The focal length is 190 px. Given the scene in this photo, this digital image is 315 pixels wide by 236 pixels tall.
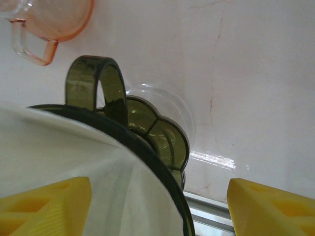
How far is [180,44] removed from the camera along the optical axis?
219mm

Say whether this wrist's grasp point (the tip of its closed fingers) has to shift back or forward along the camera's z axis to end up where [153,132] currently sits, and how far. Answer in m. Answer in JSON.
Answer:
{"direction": "forward", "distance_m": 0.046}

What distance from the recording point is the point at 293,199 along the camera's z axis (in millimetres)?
70

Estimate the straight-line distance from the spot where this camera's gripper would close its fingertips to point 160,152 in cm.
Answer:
4.9

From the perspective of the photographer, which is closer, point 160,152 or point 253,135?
point 160,152

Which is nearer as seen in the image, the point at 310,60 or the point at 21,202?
the point at 21,202

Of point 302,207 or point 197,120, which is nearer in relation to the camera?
point 302,207

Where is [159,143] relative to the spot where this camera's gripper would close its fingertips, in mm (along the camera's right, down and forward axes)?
(1, -15, 47)

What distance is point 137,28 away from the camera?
225 millimetres

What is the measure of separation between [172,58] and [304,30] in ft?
0.443

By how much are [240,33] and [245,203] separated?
0.186 m

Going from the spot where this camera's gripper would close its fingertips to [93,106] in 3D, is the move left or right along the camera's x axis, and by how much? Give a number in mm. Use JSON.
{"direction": "left", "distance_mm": 26}

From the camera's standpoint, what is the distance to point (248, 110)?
0.718 ft

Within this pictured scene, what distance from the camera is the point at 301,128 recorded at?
211 mm

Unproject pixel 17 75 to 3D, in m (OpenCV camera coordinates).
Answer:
(-0.198, -0.060, 0.271)

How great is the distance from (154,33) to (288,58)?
0.482 feet

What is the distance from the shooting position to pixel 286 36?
0.645 ft

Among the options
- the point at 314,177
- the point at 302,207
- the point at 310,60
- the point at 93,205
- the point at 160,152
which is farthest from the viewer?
the point at 314,177

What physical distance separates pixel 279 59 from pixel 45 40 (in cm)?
26.8

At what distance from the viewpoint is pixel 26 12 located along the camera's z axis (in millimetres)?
162

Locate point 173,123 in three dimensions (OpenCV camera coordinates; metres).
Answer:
(0.012, 0.004, 0.136)

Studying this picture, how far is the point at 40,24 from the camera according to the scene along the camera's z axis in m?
0.210

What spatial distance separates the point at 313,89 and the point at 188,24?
0.489 ft

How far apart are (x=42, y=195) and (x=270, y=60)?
22.9 centimetres

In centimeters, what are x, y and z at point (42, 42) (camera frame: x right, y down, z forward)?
(-15.0, -10.0, 25.2)

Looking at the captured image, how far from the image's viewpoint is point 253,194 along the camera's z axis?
72 millimetres

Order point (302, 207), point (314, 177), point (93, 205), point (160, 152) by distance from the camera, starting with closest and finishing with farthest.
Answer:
point (302, 207), point (93, 205), point (160, 152), point (314, 177)
